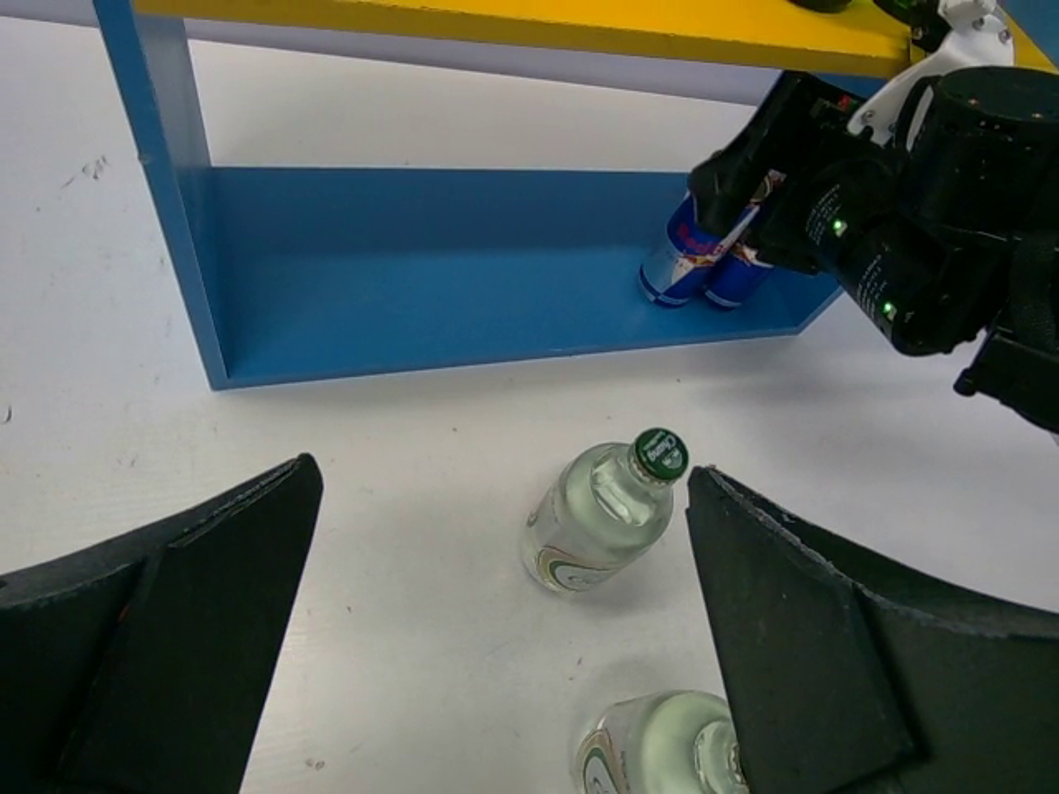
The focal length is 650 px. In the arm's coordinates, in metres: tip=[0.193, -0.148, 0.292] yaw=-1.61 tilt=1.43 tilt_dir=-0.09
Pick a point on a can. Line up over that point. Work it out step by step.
Can: at (740, 273)
Spot straight below the gripper: (379, 665)
Gap right in the image ≈ 0.250 m
Gap up in the image ≈ 0.308 m
Image right, in the arm's axes = (cos(yaw), sin(yaw)) = (cos(-1.61), sin(-1.61)) = (-0.039, -0.999)
Image up, in the arm's axes = (-sin(yaw), cos(yaw)) = (0.999, -0.039)
Move = gap right × image right + gap up × image up = 0.250 × (-0.039, -0.999) + 0.308 × (0.999, -0.039) = (0.298, -0.262) m
New position = tip + move = (0.193, -0.148) + (0.298, -0.262) = (0.491, -0.410) m
Length of the move = √(0.298² + (-0.262)²) = 0.397 m
Lined up to begin with (within 0.02 m)? 0.397 ≥ 0.02, so no
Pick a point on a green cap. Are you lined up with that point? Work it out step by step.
Green cap: at (659, 447)
Spot straight below the gripper: (379, 665)
Gap right in the image ≈ 0.104 m
Gap up in the image ≈ 0.078 m
Image right, in the arm's axes = (cos(yaw), sin(yaw)) = (cos(-1.61), sin(-1.61)) = (-0.039, -0.999)
Image up, in the arm's axes = (-sin(yaw), cos(yaw)) = (0.999, -0.039)
Move = gap right × image right + gap up × image up = 0.104 × (-0.039, -0.999) + 0.078 × (0.999, -0.039) = (0.074, -0.107) m
New position = tip + move = (0.193, -0.148) + (0.074, -0.107) = (0.267, -0.255) m
Length of the move = √(0.074² + (-0.107)²) = 0.130 m
Lined up (within 0.02 m)? 0.130 ≥ 0.02, so no
